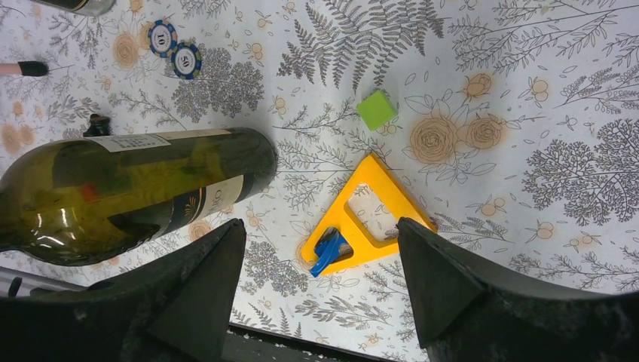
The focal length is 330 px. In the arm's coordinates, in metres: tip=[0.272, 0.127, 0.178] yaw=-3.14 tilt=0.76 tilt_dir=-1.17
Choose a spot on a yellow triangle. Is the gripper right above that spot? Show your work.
Yellow triangle: pixel (371, 173)
Going straight down, the gripper lands at: (383, 173)
Error right in the picture ≈ -0.010 m
Error up in the picture ≈ 0.000 m
Picture right, in the arm's axes = (cos(yaw), sin(yaw)) = (cos(-3.14), sin(-3.14)) = (-1.000, -0.002)
Picture up, in the arm's axes = (-sin(yaw), cos(yaw)) = (0.002, -1.000)
Move = error right * picture right + error up * picture up = -0.010 * (-1.000, -0.002) + 0.000 * (0.002, -1.000) = (0.010, 0.000) m
New position = tip + move = (0.272, 0.127) + (0.010, 0.000) = (0.282, 0.127) m
Distance to move = sqrt(0.010^2 + 0.000^2) = 0.010 m
Lined up (within 0.02 m)? 0.010 < 0.02, so yes
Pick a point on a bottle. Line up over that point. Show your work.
Bottle: pixel (100, 192)
Going straight down, the gripper lands at: (383, 173)
Error right in the picture ≈ -0.117 m
Error up in the picture ≈ 0.011 m (measured in the arm's xy plane; from this camera angle, the point appears below the landing spot)
Picture right, in the arm's axes = (cos(yaw), sin(yaw)) = (cos(-3.14), sin(-3.14)) = (-1.000, -0.002)
Picture up, in the arm's axes = (-sin(yaw), cos(yaw)) = (0.002, -1.000)
Move = error right * picture right + error up * picture up = -0.117 * (-1.000, -0.002) + 0.011 * (0.002, -1.000) = (0.117, -0.011) m
New position = tip + move = (0.272, 0.127) + (0.117, -0.011) = (0.389, 0.116) m
Distance to move = sqrt(0.117^2 + (-0.011)^2) = 0.118 m
Lined up to begin with (within 0.02 m)? 0.118 >= 0.02, so no
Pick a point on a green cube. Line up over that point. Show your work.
Green cube: pixel (376, 109)
Going straight down, the gripper lands at: (383, 173)
Error right in the picture ≈ -0.006 m
Error up in the picture ≈ 0.057 m
Picture right, in the arm's axes = (cos(yaw), sin(yaw)) = (cos(-3.14), sin(-3.14)) = (-1.000, -0.002)
Picture up, in the arm's axes = (-sin(yaw), cos(yaw)) = (0.002, -1.000)
Move = error right * picture right + error up * picture up = -0.006 * (-1.000, -0.002) + 0.057 * (0.002, -1.000) = (0.006, -0.057) m
New position = tip + move = (0.272, 0.127) + (0.006, -0.057) = (0.278, 0.070) m
Distance to move = sqrt(0.006^2 + (-0.057)^2) = 0.057 m
Lined up to begin with (within 0.02 m)? 0.057 >= 0.02, so no
